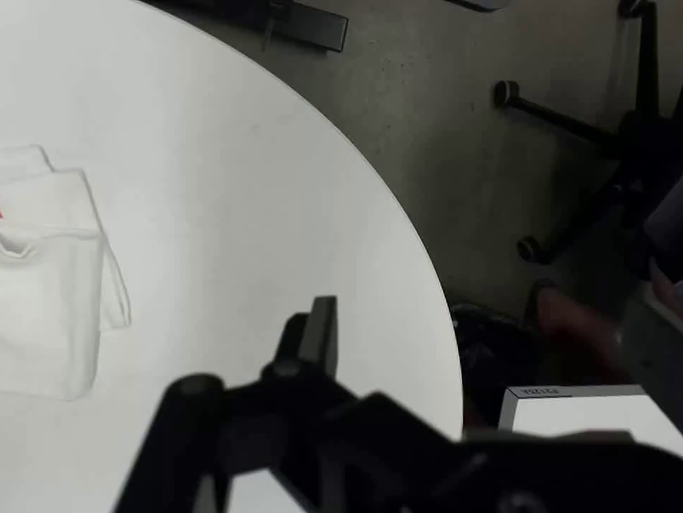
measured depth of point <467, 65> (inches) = 46.5
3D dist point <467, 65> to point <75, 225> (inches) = 38.7
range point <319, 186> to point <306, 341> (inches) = 13.9
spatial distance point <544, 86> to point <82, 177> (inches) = 43.7
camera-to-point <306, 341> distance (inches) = 5.1
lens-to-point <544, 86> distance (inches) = 48.3
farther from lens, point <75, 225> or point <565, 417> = point <565, 417>
